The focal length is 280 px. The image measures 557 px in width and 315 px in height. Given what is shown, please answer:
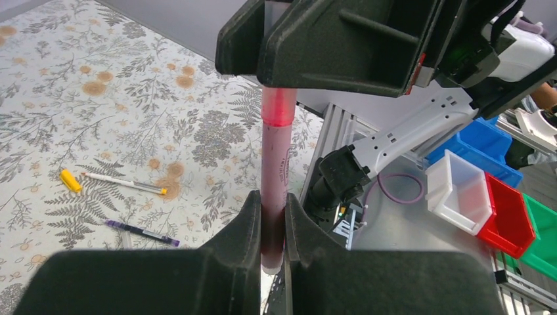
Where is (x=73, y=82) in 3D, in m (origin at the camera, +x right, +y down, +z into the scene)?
(-0.406, -0.154, 0.549)

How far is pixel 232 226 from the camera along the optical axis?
9.6 cm

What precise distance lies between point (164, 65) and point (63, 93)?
0.699 feet

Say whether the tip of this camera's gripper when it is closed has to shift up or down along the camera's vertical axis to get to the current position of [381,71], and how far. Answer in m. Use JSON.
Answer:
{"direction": "up", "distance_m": 0.058}

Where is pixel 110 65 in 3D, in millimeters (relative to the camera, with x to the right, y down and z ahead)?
(-365, -204, 603)

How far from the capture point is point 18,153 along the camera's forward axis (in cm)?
44.4

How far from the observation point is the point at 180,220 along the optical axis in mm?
476

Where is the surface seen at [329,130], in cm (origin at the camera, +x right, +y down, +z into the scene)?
(12.8, -7.9, 73.5)

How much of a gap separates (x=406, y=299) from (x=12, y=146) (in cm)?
60.7

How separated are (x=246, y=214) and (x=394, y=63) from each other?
9.0 centimetres

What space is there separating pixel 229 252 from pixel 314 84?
5.8 centimetres

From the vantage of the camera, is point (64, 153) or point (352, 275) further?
point (64, 153)

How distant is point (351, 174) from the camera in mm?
477

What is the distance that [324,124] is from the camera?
0.742 m

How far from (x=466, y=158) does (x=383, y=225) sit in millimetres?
325

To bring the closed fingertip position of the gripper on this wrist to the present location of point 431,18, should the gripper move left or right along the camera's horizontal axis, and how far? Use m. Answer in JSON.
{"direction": "right", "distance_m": 0.066}

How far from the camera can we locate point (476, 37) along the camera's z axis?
0.685 ft

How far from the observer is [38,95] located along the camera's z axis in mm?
508

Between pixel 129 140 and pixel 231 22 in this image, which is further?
pixel 129 140

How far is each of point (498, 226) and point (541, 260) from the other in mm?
106

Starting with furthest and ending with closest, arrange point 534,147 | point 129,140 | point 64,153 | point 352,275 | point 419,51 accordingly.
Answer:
point 534,147
point 129,140
point 64,153
point 419,51
point 352,275

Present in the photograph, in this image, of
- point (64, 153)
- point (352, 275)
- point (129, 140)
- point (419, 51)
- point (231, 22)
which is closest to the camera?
point (352, 275)

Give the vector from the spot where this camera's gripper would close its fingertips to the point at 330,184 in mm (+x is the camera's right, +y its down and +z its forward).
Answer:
(90, 23, 348)

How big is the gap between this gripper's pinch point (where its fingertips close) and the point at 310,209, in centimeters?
42.6

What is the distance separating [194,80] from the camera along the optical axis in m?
0.666

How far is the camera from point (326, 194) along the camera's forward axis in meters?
0.538
